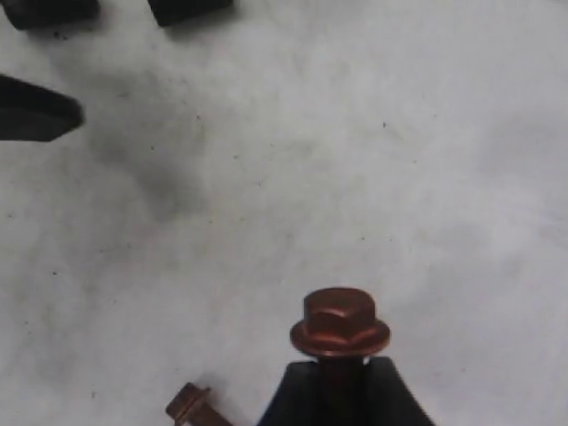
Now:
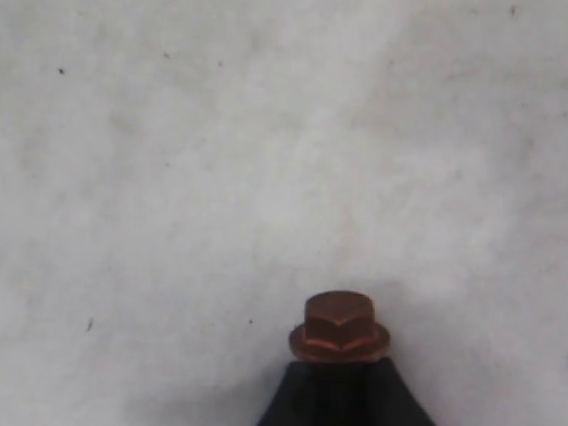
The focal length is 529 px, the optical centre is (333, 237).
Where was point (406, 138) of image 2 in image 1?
[225, 246]
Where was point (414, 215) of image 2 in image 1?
[241, 282]
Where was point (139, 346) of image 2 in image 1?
[117, 394]
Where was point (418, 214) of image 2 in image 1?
[243, 281]
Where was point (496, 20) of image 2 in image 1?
[249, 183]
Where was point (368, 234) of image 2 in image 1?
[221, 298]
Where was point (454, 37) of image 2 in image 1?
[233, 196]
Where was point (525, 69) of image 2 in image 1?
[270, 200]
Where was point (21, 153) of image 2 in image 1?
[40, 310]
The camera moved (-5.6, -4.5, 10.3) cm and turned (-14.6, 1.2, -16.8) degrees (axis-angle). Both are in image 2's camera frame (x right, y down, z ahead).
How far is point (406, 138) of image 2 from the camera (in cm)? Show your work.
Match in image 1: (225, 246)
Lens distortion: small
With the camera's turn undone = (225, 246) rotated by (14.6, -1.2, 16.8) degrees = (232, 75)
Parallax in x = 232 - 406 = -174 px
Pixels from centre = 232 - 333 = -101 px
Depth = (focal length * move right - pixels from centre * move ahead) / parallax = (529 * (-5.6) - (-101) * 10.3) / (-174) = (-2962.4 - (-1040.3)) / (-174) = -1922.1 / (-174) = 11.0 cm
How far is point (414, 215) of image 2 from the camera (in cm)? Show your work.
Match in image 1: (241, 282)
Lens distortion: small
With the camera's turn undone = (241, 282) rotated by (14.6, -1.2, 16.8) degrees = (239, 117)
Parallax in x = 239 - 414 = -175 px
Pixels from centre = 239 - 333 = -94 px
Depth = (focal length * move right - pixels from centre * move ahead) / parallax = (529 * (-5.6) - (-94) * 10.3) / (-175) = (-2962.4 - (-968.2)) / (-175) = -1994.2 / (-175) = 11.4 cm
